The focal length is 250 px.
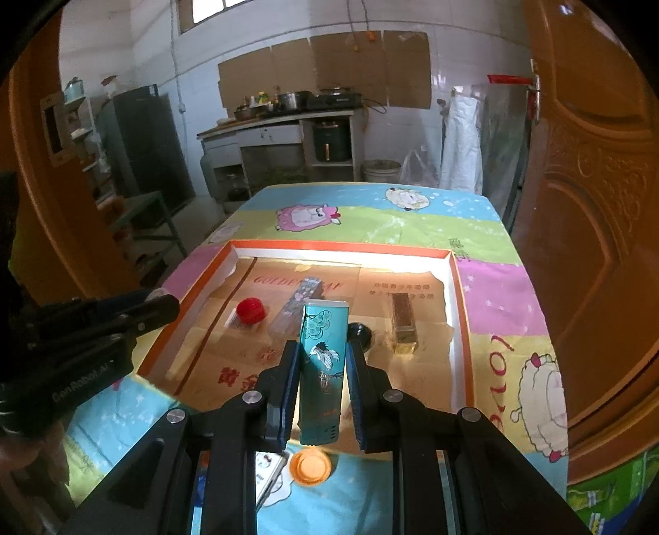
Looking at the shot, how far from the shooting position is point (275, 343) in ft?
0.796

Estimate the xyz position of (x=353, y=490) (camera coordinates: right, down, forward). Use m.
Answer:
(0.021, 0.150, 0.137)

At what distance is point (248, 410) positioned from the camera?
0.226ft

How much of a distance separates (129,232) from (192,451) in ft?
7.614

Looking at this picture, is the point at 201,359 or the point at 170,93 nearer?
the point at 201,359

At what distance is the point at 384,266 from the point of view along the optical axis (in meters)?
0.306

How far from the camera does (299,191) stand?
1.780 ft

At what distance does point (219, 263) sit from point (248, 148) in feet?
5.504

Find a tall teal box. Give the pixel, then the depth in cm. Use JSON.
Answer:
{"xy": [322, 370], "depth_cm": 11.4}

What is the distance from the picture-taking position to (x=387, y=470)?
0.478 ft

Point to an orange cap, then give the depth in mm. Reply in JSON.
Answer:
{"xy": [309, 466], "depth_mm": 150}

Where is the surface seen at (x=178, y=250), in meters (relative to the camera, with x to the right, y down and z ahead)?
(-1.086, -0.235, 1.662)

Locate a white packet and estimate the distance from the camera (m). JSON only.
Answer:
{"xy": [268, 477], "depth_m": 0.143}

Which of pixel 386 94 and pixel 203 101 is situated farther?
pixel 203 101

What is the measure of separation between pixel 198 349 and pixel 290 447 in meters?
0.147

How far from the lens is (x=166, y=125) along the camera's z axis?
1919mm

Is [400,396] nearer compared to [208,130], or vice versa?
[400,396]

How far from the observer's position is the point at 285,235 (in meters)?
0.403

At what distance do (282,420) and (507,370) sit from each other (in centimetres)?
22.4

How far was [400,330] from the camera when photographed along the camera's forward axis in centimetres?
21.6
